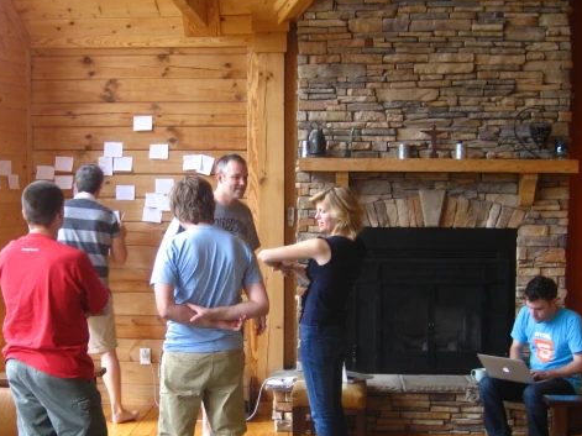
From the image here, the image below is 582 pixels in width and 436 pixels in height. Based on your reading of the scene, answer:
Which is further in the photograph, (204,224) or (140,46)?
(140,46)

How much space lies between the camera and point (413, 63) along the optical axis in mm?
4862

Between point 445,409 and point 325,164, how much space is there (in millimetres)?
1608

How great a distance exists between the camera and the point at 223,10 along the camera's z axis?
501 centimetres

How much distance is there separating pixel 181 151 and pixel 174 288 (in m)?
2.32

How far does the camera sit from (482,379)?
4.28m

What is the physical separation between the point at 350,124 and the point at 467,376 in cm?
170

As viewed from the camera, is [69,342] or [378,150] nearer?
[69,342]

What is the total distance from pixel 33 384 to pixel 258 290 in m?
0.89

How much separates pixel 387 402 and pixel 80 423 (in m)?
2.39

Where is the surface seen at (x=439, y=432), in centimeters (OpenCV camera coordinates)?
(88, 127, 471)

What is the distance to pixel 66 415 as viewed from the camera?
2698 mm

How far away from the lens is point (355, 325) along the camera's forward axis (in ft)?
16.2

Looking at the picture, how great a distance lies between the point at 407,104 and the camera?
488 centimetres

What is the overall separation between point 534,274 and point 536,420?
1.12 m

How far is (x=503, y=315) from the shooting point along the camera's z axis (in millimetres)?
4955

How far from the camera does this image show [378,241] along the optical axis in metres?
4.93

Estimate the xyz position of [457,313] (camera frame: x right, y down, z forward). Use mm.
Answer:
(1037, 595, 4993)

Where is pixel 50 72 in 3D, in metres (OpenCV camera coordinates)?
(-1.59, -0.96, 5.18)

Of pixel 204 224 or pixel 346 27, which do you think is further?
pixel 346 27

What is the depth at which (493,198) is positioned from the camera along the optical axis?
4889 mm
